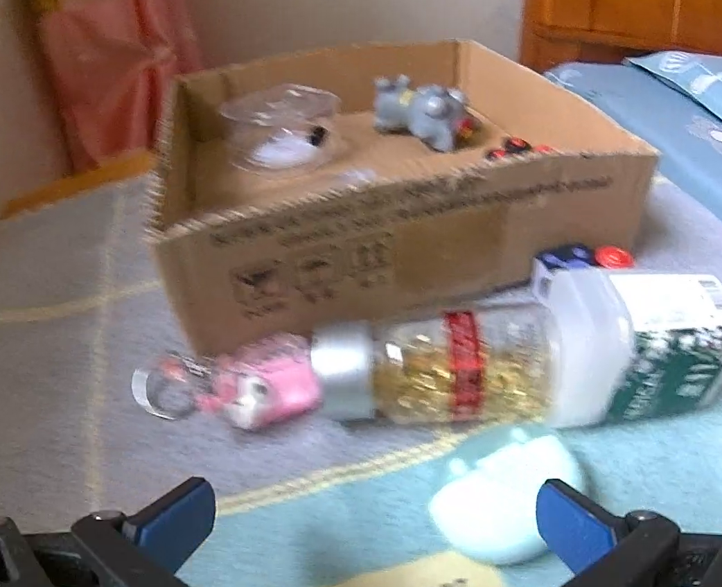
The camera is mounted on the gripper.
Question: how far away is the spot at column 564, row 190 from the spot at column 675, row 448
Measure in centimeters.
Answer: That's roughly 12.8 centimeters.

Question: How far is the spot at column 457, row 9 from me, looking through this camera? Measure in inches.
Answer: The camera is 40.1 inches from the spot at column 457, row 9.

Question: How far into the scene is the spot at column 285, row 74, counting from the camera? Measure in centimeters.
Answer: Somewhere near 38.8 centimeters.

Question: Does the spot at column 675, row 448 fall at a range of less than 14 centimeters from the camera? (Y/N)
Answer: N

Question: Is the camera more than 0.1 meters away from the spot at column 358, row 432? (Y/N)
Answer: Y

